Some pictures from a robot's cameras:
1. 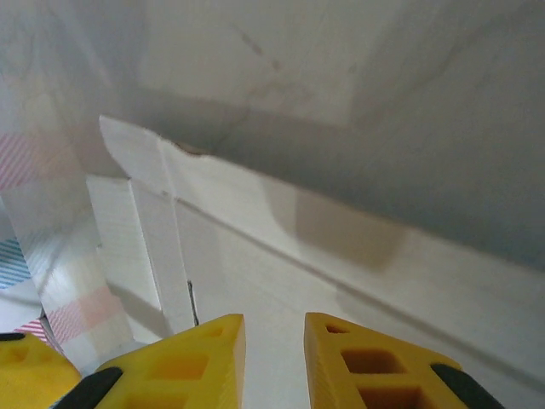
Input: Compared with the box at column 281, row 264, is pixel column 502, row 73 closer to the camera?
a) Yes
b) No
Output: a
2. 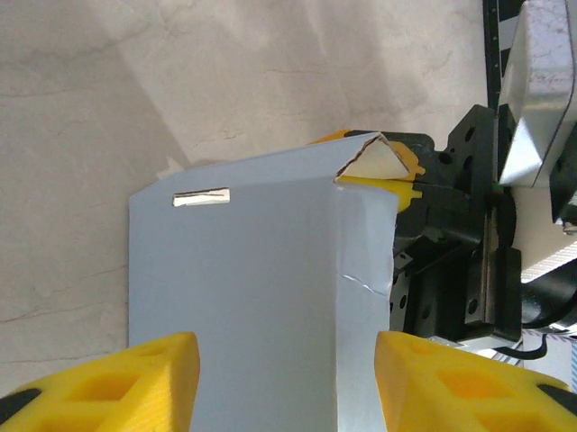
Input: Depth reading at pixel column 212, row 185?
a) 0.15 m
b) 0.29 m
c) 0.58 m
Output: a
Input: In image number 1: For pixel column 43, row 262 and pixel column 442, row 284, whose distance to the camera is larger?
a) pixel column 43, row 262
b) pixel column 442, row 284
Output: a
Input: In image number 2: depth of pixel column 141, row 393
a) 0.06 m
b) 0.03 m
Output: a
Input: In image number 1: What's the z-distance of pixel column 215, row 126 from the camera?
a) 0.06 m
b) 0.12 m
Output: b
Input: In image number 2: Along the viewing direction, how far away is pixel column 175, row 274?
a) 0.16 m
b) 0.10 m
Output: a
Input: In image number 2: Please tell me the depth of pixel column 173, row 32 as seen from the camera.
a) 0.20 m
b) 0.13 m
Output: a
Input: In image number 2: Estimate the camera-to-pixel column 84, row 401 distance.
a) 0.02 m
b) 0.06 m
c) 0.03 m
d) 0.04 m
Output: b
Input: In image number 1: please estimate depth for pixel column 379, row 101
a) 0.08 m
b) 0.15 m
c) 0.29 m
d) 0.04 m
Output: a
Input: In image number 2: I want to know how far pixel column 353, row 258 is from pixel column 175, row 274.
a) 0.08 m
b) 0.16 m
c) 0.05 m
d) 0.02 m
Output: a
